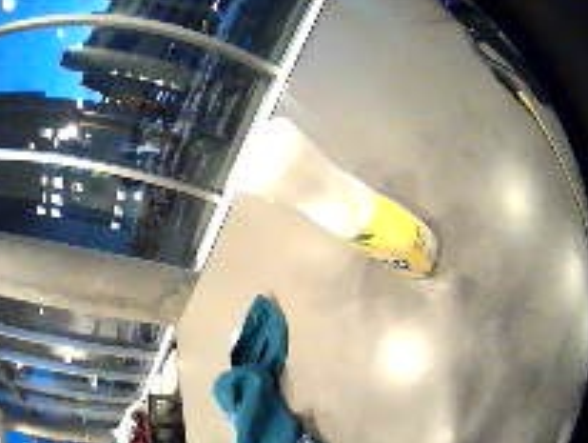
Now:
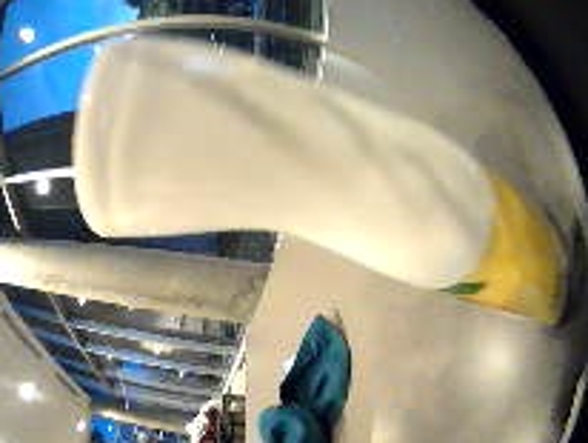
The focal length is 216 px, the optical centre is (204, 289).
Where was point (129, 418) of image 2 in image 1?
[44, 432]
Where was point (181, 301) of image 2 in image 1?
[105, 301]
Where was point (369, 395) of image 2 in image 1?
[305, 346]
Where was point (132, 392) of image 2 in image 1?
[45, 404]
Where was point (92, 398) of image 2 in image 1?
[4, 411]
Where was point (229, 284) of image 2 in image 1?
[155, 285]
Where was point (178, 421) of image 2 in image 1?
[97, 432]
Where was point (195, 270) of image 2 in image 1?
[120, 270]
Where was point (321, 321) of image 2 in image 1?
[260, 298]
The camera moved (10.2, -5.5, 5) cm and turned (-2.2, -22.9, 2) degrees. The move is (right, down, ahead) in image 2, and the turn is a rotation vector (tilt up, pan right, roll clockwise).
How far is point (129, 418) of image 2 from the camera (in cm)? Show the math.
Same point in image 1: (44, 432)
Lens distortion: too large to triangulate
Estimated depth ≈ 577.4 cm
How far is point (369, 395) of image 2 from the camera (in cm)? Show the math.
Same point in image 1: (305, 346)
Lens distortion: too large to triangulate
Estimated depth ≈ 21.8 cm
